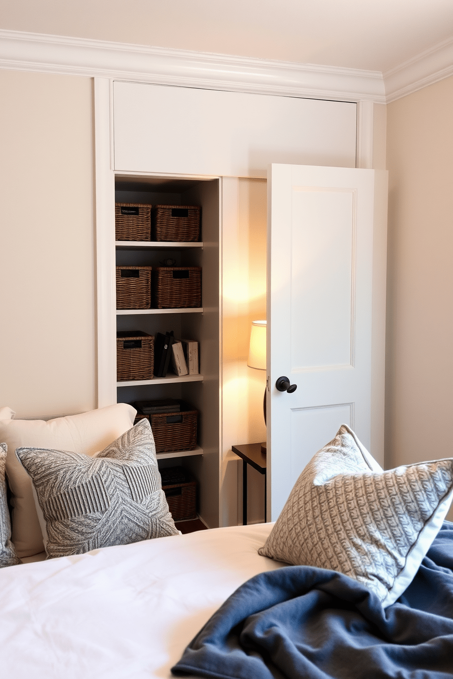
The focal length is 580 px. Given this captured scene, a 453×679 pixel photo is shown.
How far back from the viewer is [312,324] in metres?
2.87

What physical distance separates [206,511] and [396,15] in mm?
2685

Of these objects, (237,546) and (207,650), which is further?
(237,546)

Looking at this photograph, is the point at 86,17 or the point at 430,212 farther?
the point at 430,212

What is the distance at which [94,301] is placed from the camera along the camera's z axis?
275cm

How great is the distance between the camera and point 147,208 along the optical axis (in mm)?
3205

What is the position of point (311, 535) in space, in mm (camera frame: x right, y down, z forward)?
(226, 521, 1546)

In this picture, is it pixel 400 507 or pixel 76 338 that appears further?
pixel 76 338

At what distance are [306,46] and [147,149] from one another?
33.6 inches

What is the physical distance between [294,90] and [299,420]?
165 centimetres

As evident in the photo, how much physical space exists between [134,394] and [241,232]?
4.58 ft

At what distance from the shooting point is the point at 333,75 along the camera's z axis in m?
2.93

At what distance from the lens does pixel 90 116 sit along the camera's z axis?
105 inches

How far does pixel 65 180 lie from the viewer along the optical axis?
8.72 feet

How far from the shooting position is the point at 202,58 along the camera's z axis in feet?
8.93

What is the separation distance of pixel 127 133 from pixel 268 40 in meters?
0.75

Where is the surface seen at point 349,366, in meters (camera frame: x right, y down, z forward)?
(0.63, 0.14, 2.99)

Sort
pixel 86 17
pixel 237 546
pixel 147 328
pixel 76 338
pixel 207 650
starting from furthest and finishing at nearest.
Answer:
pixel 147 328
pixel 76 338
pixel 86 17
pixel 237 546
pixel 207 650

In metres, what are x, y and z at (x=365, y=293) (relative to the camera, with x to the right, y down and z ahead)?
(0.71, -0.23, 2.98)

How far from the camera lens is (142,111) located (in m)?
2.71

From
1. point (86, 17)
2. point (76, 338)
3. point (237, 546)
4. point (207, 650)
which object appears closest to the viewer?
point (207, 650)

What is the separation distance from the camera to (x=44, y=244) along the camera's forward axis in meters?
2.65

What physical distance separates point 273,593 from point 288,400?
1.49 metres
